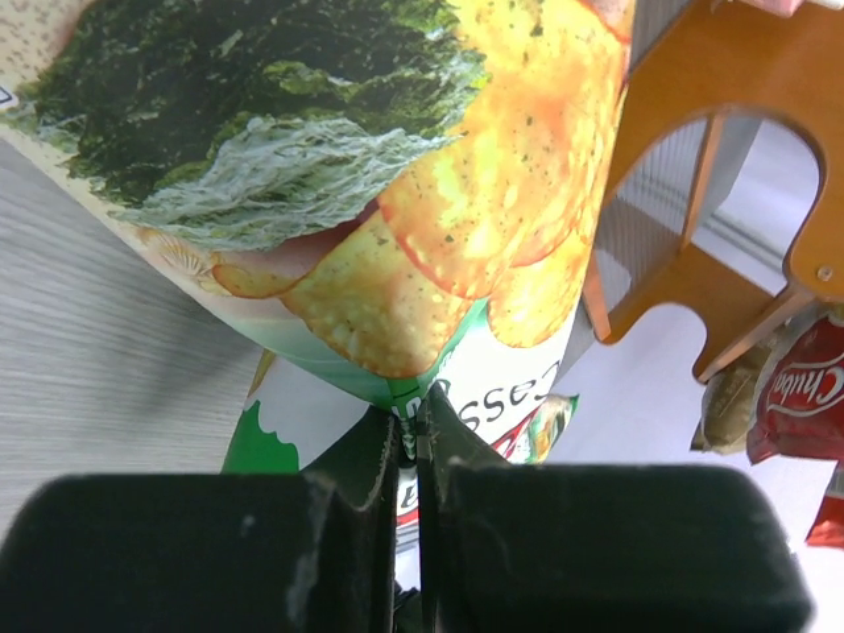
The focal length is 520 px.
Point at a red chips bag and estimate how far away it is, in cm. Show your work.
Position in the image: (798, 421)
Edge pixels: (795, 319), (795, 455)
Span in pixels = 455 − 319 = 136 px
Physical span ≈ 8.1 cm
Depth = focal length × physical span ÷ span in pixels = 520 × 8.1 ÷ 136 = 31.0 cm
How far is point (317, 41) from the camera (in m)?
0.07
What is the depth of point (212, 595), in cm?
2.9
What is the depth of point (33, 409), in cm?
17.3
